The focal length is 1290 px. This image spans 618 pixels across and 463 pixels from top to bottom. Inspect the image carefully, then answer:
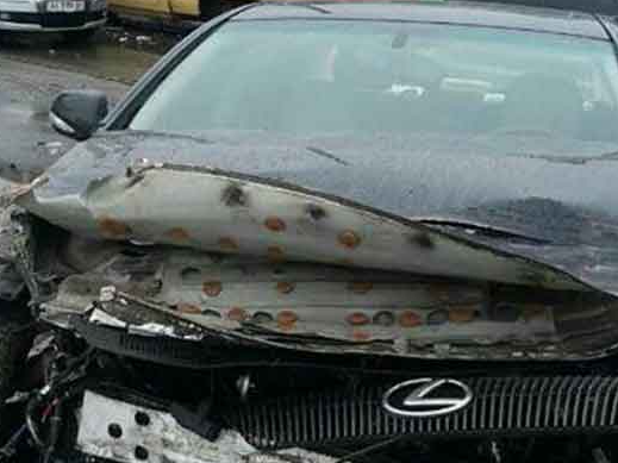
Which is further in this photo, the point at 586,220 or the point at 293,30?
the point at 293,30

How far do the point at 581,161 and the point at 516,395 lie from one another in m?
1.16

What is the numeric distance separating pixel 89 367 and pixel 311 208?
2.48 ft

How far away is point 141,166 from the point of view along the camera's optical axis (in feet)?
10.3

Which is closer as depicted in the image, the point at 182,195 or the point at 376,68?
the point at 182,195

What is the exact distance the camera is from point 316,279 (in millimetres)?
2994

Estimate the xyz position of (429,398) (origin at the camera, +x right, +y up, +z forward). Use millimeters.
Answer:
(261, -363, 2842)

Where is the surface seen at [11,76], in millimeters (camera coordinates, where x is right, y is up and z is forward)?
(-3144, 1636, 13488)

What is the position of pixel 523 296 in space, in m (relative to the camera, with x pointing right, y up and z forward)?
(0.48, -0.15, 2.95)

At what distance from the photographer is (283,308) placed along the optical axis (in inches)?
115

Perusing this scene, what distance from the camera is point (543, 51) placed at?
4.58m

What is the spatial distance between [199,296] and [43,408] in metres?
0.67

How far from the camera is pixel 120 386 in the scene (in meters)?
3.07

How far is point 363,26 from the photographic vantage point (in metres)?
4.65

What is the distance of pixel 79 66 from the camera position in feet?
47.7

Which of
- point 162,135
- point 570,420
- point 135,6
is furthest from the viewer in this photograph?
point 135,6

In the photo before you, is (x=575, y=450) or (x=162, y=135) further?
(x=162, y=135)

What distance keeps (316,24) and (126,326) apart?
2106mm

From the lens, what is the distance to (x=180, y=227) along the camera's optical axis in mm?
2968

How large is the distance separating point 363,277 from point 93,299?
2.06 feet

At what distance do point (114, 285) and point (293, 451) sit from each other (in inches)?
22.7

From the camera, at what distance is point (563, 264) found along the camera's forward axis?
2.87m

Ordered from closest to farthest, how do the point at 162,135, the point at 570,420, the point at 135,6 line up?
the point at 570,420, the point at 162,135, the point at 135,6
